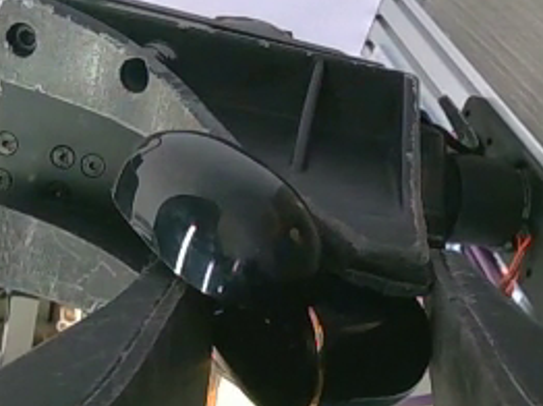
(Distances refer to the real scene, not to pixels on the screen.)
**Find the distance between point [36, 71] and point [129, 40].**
Around 1.0 inches

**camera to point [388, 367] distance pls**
Around 5.1 inches

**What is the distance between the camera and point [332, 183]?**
Around 6.0 inches

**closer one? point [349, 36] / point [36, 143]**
Point [36, 143]

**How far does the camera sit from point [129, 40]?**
Around 7.1 inches

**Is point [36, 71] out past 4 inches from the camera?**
Yes

